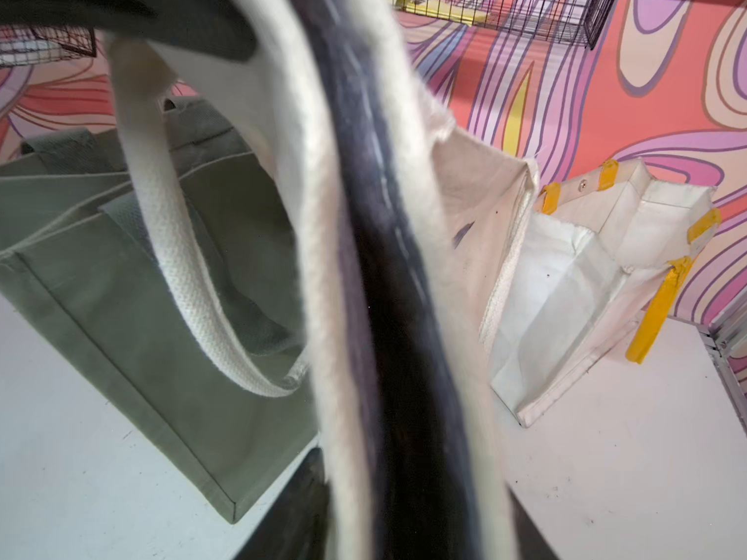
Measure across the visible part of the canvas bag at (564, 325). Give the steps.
Physical size ≈ 37.8 cm
Opposite edges: (514, 414), (650, 174)
Apparent size = √((650 - 514)² + (414 - 174)²) = 276 px
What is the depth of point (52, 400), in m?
0.396
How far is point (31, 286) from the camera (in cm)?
17.2
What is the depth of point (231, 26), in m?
0.060
